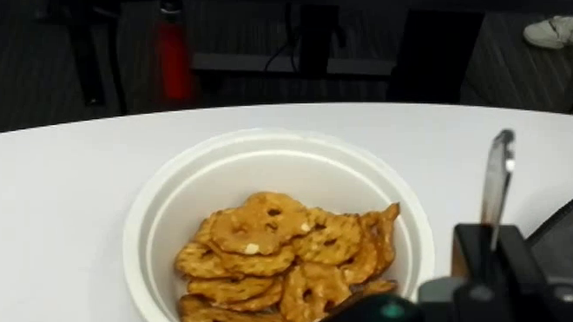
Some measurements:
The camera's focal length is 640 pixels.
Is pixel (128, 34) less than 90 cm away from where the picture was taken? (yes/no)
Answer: no
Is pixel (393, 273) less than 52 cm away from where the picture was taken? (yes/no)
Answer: yes
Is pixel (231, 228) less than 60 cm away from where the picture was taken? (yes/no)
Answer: yes
